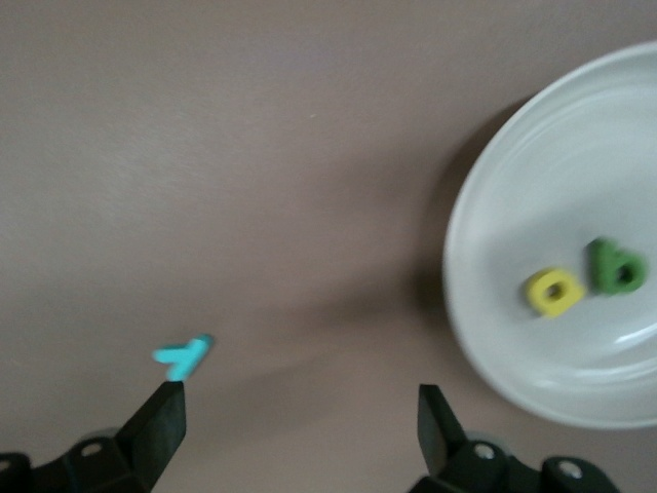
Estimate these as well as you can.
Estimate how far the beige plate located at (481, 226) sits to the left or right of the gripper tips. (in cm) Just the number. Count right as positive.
9.3
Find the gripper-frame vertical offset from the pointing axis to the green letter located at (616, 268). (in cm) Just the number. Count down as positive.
-4.3
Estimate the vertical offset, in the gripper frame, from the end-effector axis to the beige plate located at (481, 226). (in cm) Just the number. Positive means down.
-6.5
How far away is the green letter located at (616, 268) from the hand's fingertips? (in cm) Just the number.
18.0
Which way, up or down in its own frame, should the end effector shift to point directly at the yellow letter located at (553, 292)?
up
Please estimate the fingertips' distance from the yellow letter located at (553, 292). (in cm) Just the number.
15.3
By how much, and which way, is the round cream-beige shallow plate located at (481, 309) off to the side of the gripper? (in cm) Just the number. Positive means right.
9.6
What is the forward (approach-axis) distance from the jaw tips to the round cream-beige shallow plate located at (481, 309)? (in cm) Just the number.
6.1
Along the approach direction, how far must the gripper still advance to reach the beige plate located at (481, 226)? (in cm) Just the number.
5.8
